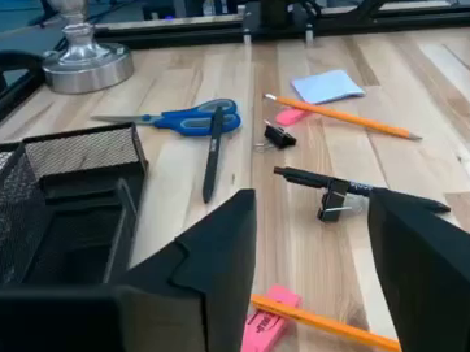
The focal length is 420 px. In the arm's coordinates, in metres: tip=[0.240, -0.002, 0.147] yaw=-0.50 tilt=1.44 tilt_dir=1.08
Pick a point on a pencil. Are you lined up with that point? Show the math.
Pencil: at (327, 325)
Where the gripper would land, going straight down: below the picture
Offset right in the picture ≈ 0.011 m
Offset up in the picture ≈ 0.079 m
Picture right, in the arm's axes = (cos(yaw), sin(yaw)) = (cos(-0.50), sin(-0.50)) = (0.878, -0.479)
Picture up, in the arm's axes = (-sin(yaw), cos(yaw)) = (0.479, 0.878)
Move = offset right × picture right + offset up × picture up = 0.011 × (0.878, -0.479) + 0.079 × (0.479, 0.878) = (0.047, 0.064) m
Goal = tip + move = (0.240, -0.002) + (0.047, 0.064) = (0.287, 0.062) m
Distance to move = √(0.047² + 0.064²) = 0.079 m
Lined up (within 0.02 m)? 0.079 ≥ 0.02, so no
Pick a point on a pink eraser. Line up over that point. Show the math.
Pink eraser: at (266, 325)
Where the gripper would land, going straight down: below the picture
Offset right in the picture ≈ -0.026 m
Offset up in the picture ≈ 0.083 m
Picture right, in the arm's axes = (cos(yaw), sin(yaw)) = (cos(-0.50), sin(-0.50)) = (0.878, -0.479)
Picture up, in the arm's axes = (-sin(yaw), cos(yaw)) = (0.479, 0.878)
Move = offset right × picture right + offset up × picture up = -0.026 × (0.878, -0.479) + 0.083 × (0.479, 0.878) = (0.017, 0.085) m
Goal = tip + move = (0.240, -0.002) + (0.017, 0.085) = (0.257, 0.083) m
Distance to move = √(0.017² + 0.085²) = 0.087 m
Lined up before moving (within 0.02 m)? 0.087 ≥ 0.02, so no
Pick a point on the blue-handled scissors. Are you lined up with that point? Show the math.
Blue-handled scissors: at (188, 121)
Where the gripper would land, going straight down: below the picture
Offset right in the picture ≈ -0.118 m
Offset up in the picture ≈ 0.335 m
Picture right, in the arm's axes = (cos(yaw), sin(yaw)) = (cos(-0.50), sin(-0.50)) = (0.878, -0.479)
Picture up, in the arm's axes = (-sin(yaw), cos(yaw)) = (0.479, 0.878)
Move = offset right × picture right + offset up × picture up = -0.118 × (0.878, -0.479) + 0.335 × (0.479, 0.878) = (0.057, 0.351) m
Goal = tip + move = (0.240, -0.002) + (0.057, 0.351) = (0.297, 0.349) m
Distance to move = √(0.057² + 0.351²) = 0.356 m
Lined up (within 0.02 m)? 0.356 ≥ 0.02, so no
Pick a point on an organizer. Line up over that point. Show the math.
Organizer: at (12, 214)
Where the gripper would land, going straight down: below the picture
Offset right in the picture ≈ -0.180 m
Offset up in the picture ≈ 0.117 m
Picture right, in the arm's axes = (cos(yaw), sin(yaw)) = (cos(-0.50), sin(-0.50)) = (0.878, -0.479)
Picture up, in the arm's axes = (-sin(yaw), cos(yaw)) = (0.479, 0.878)
Move = offset right × picture right + offset up × picture up = -0.180 × (0.878, -0.479) + 0.117 × (0.479, 0.878) = (-0.102, 0.189) m
Goal = tip + move = (0.240, -0.002) + (-0.102, 0.189) = (0.138, 0.187) m
Distance to move = √((-0.102)² + 0.189²) = 0.215 m
Lined up before moving (within 0.02 m)? 0.215 ≥ 0.02, so no
